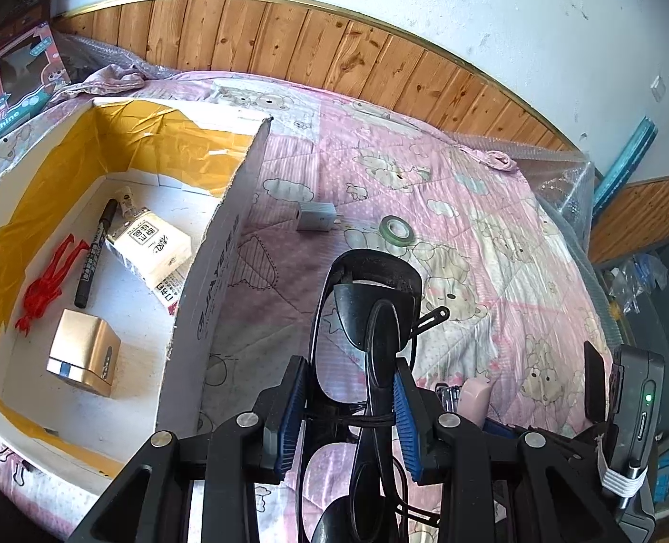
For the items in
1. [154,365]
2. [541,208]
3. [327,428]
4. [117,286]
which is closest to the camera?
[327,428]

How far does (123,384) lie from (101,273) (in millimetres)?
117

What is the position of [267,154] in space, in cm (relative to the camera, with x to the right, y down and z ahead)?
(-10.1, -17.5, 40.5)

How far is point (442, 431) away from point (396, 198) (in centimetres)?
40.7

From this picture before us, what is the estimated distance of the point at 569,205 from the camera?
0.77 metres

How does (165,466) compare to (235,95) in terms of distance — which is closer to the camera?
(165,466)

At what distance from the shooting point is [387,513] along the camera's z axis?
8.0cm

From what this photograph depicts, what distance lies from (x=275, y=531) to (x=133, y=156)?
401 millimetres

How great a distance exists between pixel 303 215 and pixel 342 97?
457mm

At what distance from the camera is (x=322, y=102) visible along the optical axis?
0.58 m

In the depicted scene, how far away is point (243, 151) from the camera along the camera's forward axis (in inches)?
10.88

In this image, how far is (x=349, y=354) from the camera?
0.868 feet

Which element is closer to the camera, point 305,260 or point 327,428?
point 327,428

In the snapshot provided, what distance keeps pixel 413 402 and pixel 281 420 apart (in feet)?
0.14

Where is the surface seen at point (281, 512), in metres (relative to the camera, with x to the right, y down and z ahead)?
(-0.043, 0.180, 0.162)

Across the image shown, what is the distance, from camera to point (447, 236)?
42.6cm

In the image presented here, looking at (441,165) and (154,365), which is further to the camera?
(441,165)

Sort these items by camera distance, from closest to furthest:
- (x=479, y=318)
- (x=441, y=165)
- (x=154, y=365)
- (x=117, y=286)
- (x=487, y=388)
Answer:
(x=487, y=388) < (x=154, y=365) < (x=117, y=286) < (x=479, y=318) < (x=441, y=165)

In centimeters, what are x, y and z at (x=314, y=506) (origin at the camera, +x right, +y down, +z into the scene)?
(-1.8, 18.1, 17.2)

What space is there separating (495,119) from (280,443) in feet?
2.87

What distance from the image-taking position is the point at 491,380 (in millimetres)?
293

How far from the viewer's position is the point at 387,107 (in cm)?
64.3

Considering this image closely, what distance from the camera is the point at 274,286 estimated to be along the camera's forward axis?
282mm
